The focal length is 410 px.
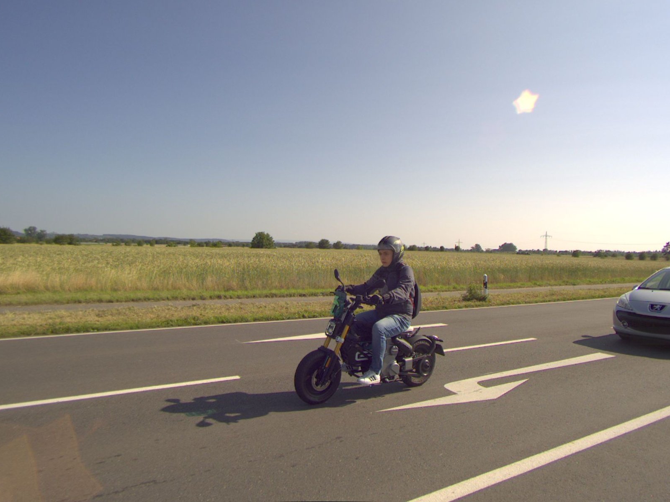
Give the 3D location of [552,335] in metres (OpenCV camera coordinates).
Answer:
(4.28, 1.59, 8.18)

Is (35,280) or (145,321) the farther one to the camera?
(35,280)

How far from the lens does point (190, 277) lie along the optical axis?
17617mm

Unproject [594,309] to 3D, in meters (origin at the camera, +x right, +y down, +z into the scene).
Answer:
(7.70, 1.67, 12.36)

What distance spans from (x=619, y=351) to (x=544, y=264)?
2507cm

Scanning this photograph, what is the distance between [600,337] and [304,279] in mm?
13406

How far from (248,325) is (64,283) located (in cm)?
1070

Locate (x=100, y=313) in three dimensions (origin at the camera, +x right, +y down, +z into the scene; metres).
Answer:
(-5.62, 1.45, 9.77)

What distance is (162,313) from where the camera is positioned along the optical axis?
9.41m

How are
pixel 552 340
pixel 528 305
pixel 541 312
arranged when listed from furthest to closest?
pixel 528 305 > pixel 541 312 > pixel 552 340

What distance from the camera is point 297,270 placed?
1994 centimetres

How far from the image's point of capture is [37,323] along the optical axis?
7781 mm

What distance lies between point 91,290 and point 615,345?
15.4 meters

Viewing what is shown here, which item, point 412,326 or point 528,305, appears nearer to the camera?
point 412,326

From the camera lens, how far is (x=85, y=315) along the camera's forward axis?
30.2ft

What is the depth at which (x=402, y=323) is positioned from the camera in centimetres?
451

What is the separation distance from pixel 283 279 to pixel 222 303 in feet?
24.7

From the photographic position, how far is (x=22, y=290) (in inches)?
556

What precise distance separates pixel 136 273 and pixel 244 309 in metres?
9.23

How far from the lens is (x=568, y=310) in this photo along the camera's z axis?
1202 cm

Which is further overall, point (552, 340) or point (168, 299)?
point (168, 299)

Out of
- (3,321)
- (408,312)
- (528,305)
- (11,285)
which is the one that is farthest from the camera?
(11,285)

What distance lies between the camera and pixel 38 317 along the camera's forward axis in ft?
29.4
